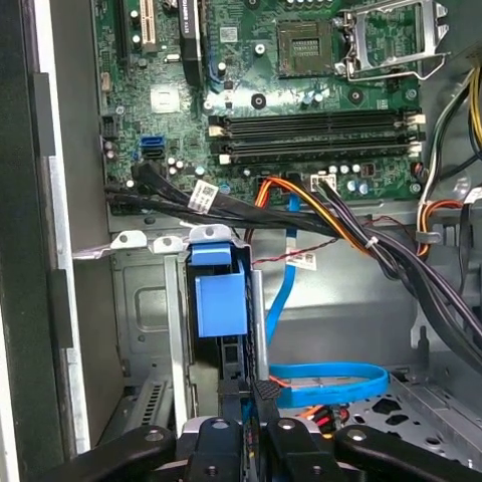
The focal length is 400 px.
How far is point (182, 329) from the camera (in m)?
0.175
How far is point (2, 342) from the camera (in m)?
0.152
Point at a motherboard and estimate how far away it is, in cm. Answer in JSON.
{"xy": [228, 92], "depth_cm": 30.2}
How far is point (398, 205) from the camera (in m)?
0.316
